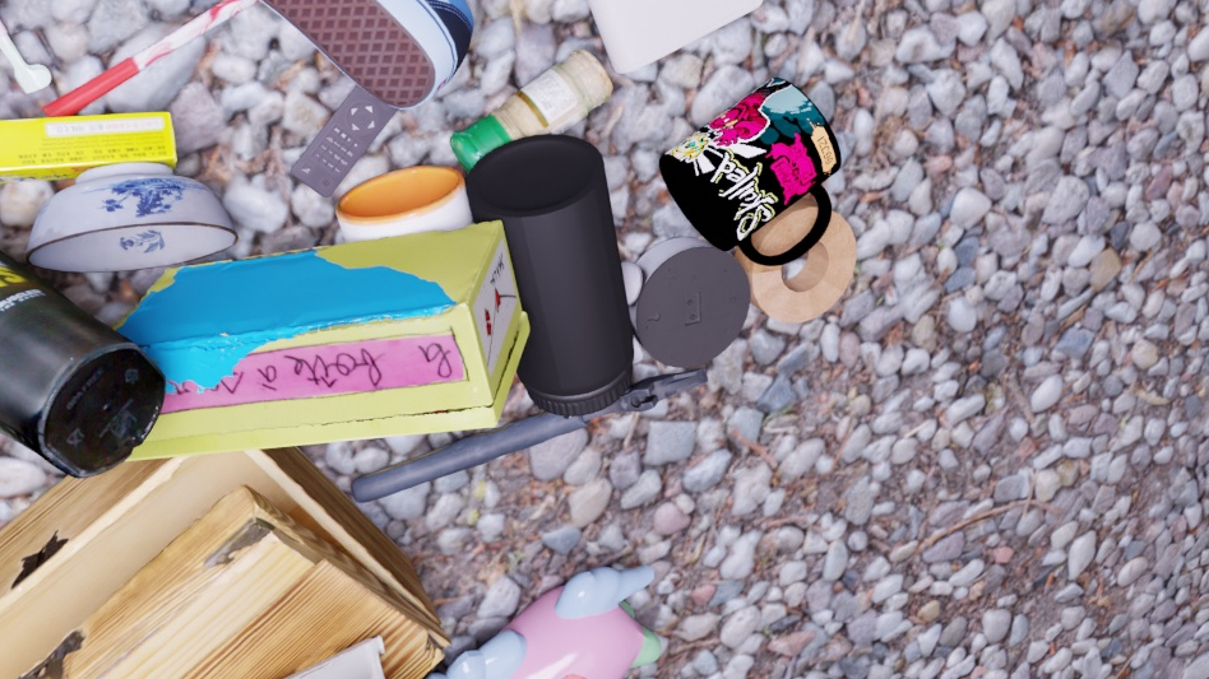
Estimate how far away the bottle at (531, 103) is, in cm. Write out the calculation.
Edge pixels: (461, 166), (604, 67)
Physical span across the view ≈ 11.5 cm
Span in pixels = √((604 − 461)² + (166 − 67)²) = 174 px
Focal length ≈ 1170 px
Depth = focal length × physical span ÷ span in pixels = 1170 × 11.5 ÷ 174 = 77.3 cm
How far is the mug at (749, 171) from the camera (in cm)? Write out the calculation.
Edge pixels: (695, 230), (833, 132)
Physical span across the view ≈ 12.0 cm
Span in pixels = √((833 − 695)² + (230 − 132)²) = 169 px
Depth = focal length × physical span ÷ span in pixels = 1170 × 12.0 ÷ 169 = 83.1 cm
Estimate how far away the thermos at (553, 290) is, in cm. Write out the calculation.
Edge pixels: (528, 136), (583, 413)
Physical span across the view ≈ 18.7 cm
Span in pixels = √((583 − 528)² + (413 − 136)²) = 282 px
Depth = focal length × physical span ÷ span in pixels = 1170 × 18.7 ÷ 282 = 77.6 cm
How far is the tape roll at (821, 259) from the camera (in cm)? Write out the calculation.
Edge pixels: (753, 304), (851, 227)
Physical span across the view ≈ 9.6 cm
Span in pixels = √((851 − 753)² + (304 − 227)²) = 125 px
Depth = focal length × physical span ÷ span in pixels = 1170 × 9.6 ÷ 125 = 89.9 cm
